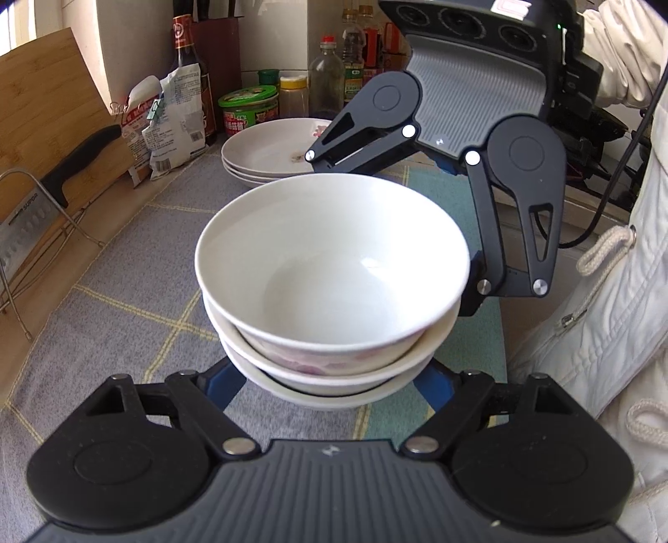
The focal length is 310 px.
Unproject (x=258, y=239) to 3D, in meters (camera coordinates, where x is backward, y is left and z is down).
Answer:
(-0.142, 0.034, -0.019)

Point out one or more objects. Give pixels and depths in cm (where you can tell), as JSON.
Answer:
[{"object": "packet", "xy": [166, 125], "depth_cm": 37.0}, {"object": "bamboo cutting board", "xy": [45, 109]}, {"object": "wire rack", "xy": [70, 220]}]

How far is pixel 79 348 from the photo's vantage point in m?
0.20

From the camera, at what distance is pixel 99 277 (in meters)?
0.26

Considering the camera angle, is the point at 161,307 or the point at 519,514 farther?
the point at 161,307

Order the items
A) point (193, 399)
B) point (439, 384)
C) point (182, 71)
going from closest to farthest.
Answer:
point (193, 399) < point (439, 384) < point (182, 71)

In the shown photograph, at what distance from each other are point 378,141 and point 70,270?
0.35 meters

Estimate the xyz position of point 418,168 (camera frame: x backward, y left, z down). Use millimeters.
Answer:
(-414, -126, -161)

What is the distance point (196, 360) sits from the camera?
0.21m

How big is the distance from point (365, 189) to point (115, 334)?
9.17 inches

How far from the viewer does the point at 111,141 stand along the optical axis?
0.944 ft

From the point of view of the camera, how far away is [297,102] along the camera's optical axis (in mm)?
485

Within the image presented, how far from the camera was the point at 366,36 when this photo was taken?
1.736 feet

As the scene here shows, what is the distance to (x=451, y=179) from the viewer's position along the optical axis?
1.302 feet

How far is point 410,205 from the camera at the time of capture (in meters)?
0.14

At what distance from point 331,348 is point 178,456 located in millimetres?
46

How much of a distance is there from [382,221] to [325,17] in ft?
1.88

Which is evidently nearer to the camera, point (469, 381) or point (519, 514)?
point (519, 514)
